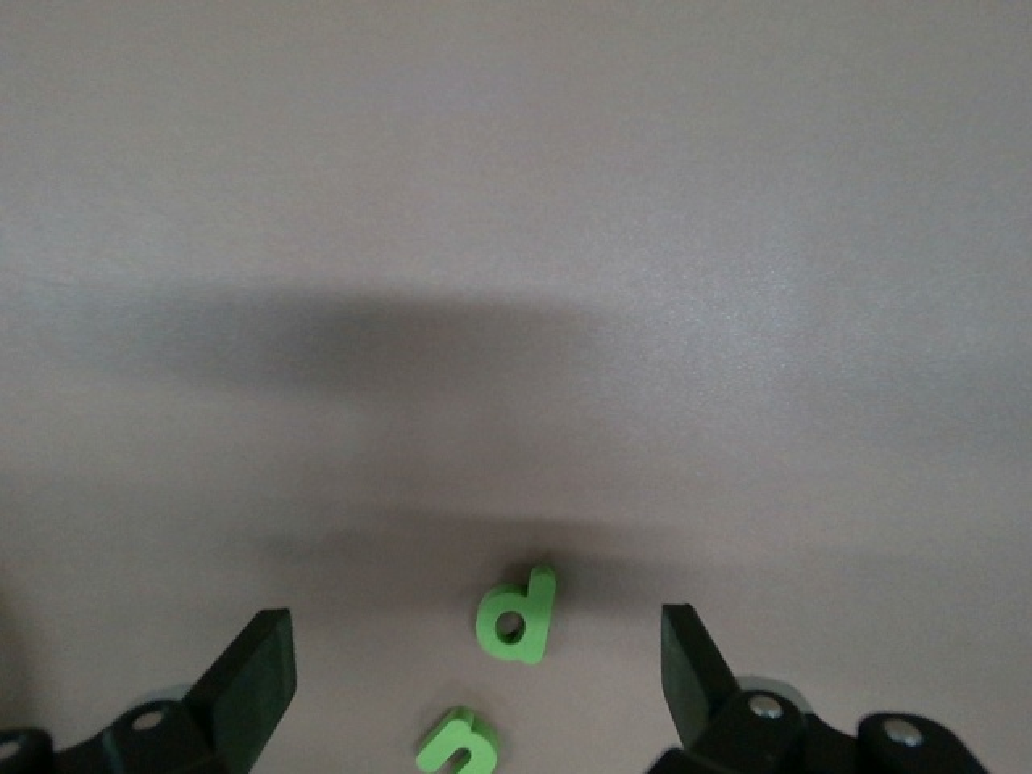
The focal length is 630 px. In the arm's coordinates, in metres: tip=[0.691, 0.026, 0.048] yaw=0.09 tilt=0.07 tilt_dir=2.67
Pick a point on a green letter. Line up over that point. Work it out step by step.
Green letter: at (528, 603)
Spot straight below the gripper: (496, 547)
Offset right in the picture ≈ 0.011 m
Offset up in the picture ≈ -0.017 m
Picture right, in the arm's axes = (cos(yaw), sin(yaw)) = (cos(0.09), sin(0.09)) = (0.996, 0.090)
Picture up, in the arm's axes = (-sin(yaw), cos(yaw)) = (-0.090, 0.996)
Move = offset right × picture right + offset up × picture up = 0.011 × (0.996, 0.090) + (-0.017) × (-0.090, 0.996) = (0.012, -0.016) m
New position = tip + move = (0.691, 0.026) + (0.012, -0.016) = (0.703, 0.010) m
Distance to move = √(0.012² + (-0.016)²) = 0.02000 m
Lined up to begin with (within 0.02 m)? 0.02000 ≥ 0.02, so no
